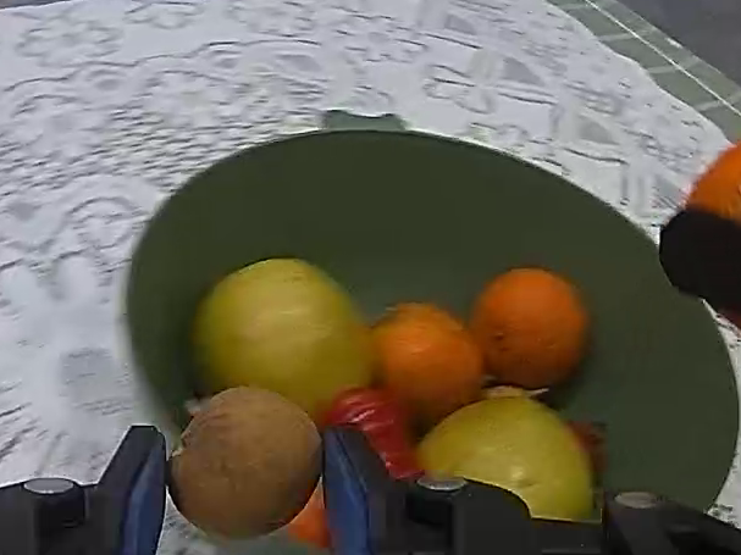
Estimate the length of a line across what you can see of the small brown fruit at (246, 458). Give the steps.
Physical size ≈ 2.6 cm
Edges: (246, 387), (246, 539)
Apparent size = 539 - 387 = 152 px
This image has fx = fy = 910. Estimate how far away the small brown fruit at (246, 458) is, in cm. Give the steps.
Depth = focal length * physical size / apparent size = 910 * 2.6 / 152 = 15.6 cm
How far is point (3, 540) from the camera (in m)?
0.090
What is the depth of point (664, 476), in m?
0.265
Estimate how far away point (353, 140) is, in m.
0.338
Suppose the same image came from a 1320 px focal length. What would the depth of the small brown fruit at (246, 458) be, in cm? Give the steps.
Depth = focal length * physical size / apparent size = 1320 * 2.6 / 152 = 22.6 cm
